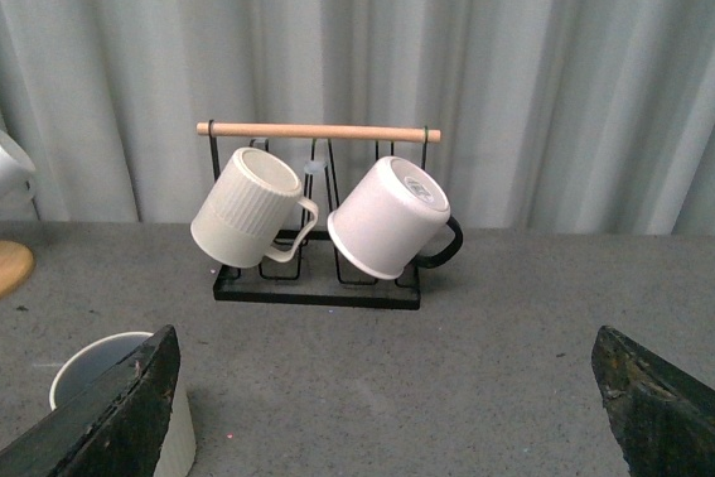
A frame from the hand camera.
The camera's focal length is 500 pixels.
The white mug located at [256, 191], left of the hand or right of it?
left
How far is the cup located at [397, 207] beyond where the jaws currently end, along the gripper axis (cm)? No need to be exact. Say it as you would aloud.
thirty-two centimetres
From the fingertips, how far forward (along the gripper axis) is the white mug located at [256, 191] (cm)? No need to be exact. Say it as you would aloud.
thirty-four centimetres
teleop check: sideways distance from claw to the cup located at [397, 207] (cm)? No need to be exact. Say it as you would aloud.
five centimetres right
